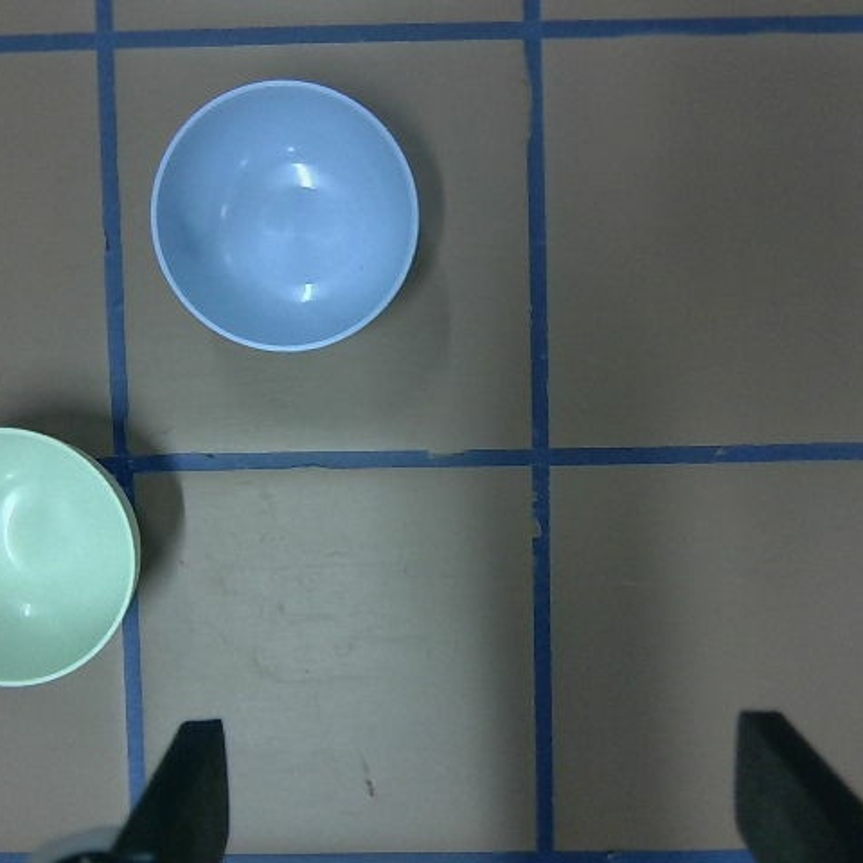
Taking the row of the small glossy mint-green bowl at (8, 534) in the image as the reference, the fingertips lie below it.
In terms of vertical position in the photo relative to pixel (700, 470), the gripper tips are further down.
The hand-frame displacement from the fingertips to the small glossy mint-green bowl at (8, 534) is 248 mm left, 37 mm down and 317 mm forward.
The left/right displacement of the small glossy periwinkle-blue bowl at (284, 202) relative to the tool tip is 85 mm left.
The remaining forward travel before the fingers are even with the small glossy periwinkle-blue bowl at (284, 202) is 320 mm.
